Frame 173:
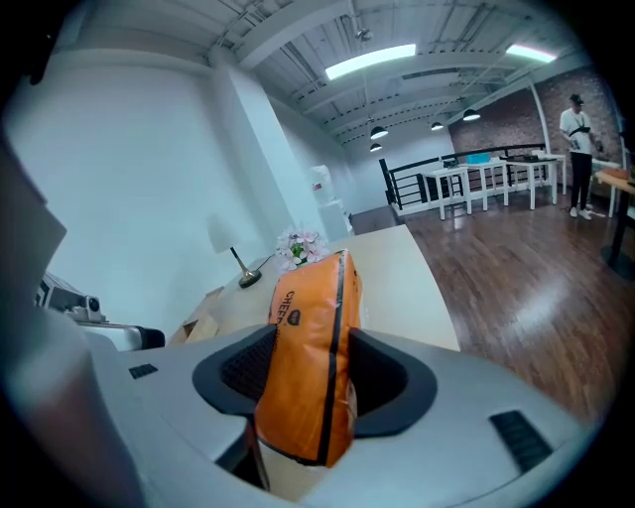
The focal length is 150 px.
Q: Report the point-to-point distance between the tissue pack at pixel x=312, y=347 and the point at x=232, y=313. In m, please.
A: around 0.573 m
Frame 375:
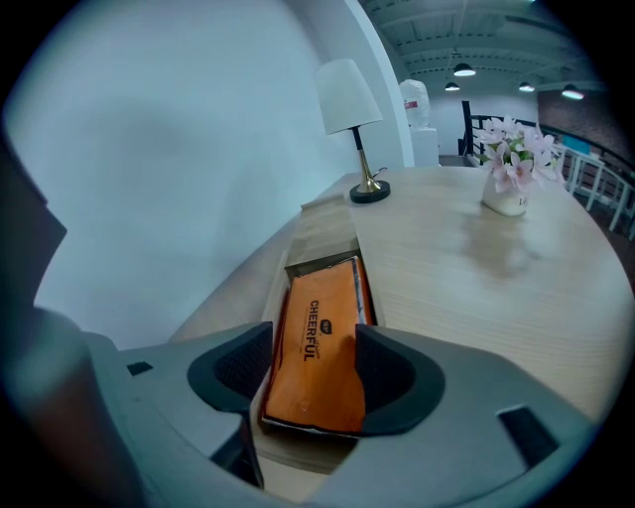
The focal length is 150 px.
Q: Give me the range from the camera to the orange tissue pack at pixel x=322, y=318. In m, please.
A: around 0.120 m
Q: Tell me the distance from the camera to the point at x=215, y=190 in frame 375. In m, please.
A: around 0.338 m
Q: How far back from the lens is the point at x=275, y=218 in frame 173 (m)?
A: around 1.225 m
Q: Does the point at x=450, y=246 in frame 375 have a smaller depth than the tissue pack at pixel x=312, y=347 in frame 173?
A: no
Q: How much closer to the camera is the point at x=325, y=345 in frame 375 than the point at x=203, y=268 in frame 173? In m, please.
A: 0.645 m
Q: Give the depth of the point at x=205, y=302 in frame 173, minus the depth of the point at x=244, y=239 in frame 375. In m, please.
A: 0.109 m
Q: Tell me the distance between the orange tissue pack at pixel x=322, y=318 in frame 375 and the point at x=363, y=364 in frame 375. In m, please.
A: around 0.051 m
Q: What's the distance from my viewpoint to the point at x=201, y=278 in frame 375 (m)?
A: around 0.348 m
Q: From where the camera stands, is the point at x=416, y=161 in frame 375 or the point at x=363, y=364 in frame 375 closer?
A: the point at x=363, y=364 in frame 375
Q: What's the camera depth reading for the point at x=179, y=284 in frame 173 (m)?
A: around 0.608 m
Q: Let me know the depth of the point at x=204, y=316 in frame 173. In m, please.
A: around 0.420 m
